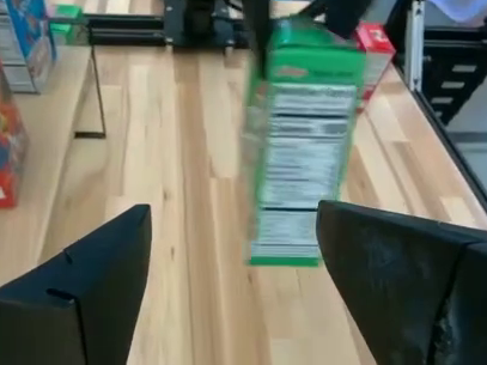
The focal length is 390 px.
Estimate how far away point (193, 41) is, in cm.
69.0
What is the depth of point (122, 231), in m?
0.085
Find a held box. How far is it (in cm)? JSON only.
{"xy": [302, 150], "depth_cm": 20.6}
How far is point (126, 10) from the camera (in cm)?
78.3
